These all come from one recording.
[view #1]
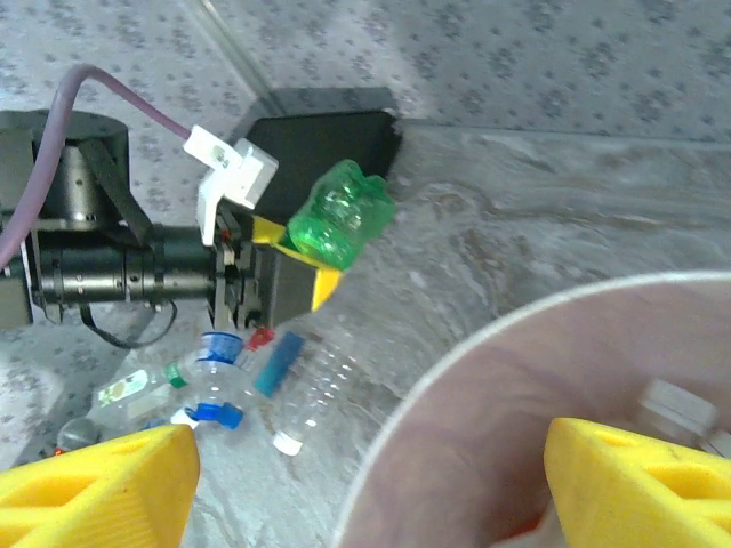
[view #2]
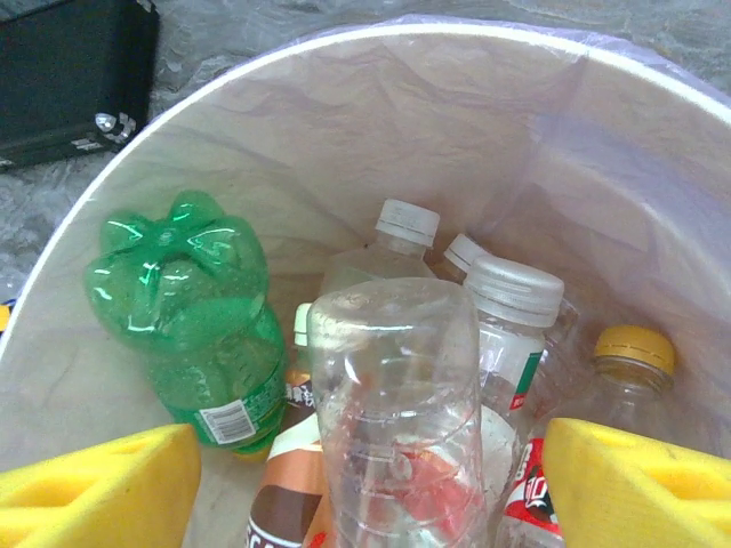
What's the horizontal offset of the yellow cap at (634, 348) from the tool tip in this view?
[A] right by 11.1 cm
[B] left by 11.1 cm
A

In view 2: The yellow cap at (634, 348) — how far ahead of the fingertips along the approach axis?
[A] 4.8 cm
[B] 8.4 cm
B

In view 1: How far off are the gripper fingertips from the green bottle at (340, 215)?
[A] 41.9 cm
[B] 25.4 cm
B

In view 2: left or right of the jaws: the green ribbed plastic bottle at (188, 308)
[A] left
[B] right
A

